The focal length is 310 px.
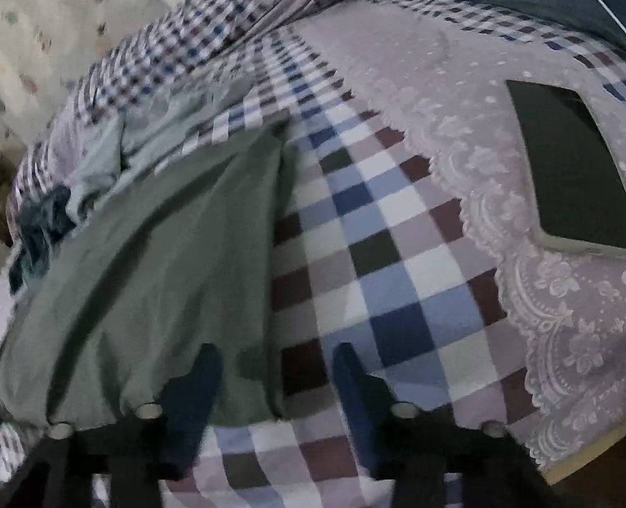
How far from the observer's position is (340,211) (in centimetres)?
19.7

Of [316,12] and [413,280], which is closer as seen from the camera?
[413,280]

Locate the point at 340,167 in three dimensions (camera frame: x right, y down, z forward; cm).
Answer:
(2.1, -6.4, 22.5)

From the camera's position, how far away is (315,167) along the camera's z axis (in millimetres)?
239

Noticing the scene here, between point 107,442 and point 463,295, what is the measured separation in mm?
148

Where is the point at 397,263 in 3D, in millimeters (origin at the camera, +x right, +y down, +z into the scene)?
(44, 4, 157)

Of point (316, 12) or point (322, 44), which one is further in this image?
point (316, 12)

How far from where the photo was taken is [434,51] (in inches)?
12.91

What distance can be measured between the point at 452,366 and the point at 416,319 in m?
0.028

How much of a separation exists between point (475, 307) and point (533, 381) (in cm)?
4.7

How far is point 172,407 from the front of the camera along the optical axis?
71 mm

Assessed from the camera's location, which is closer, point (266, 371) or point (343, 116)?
point (266, 371)

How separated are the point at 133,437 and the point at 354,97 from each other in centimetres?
35.0

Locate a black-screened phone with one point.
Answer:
[573, 171]

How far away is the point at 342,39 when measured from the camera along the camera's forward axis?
46.0 centimetres

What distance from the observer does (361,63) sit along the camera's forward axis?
0.371 m

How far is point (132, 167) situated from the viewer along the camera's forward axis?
17.41 inches

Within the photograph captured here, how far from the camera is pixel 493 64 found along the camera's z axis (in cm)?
23.0
